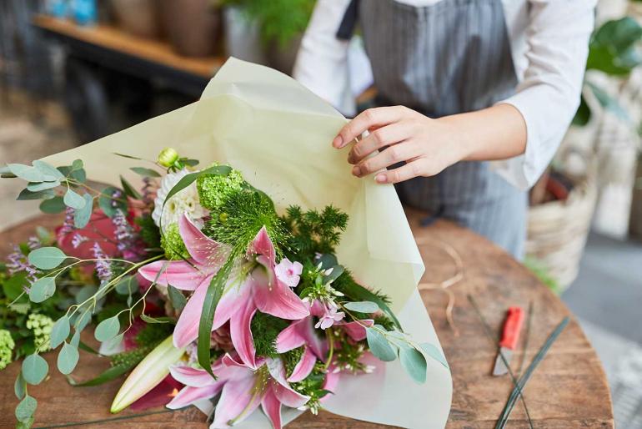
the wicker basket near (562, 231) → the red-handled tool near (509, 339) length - 3.6 feet.
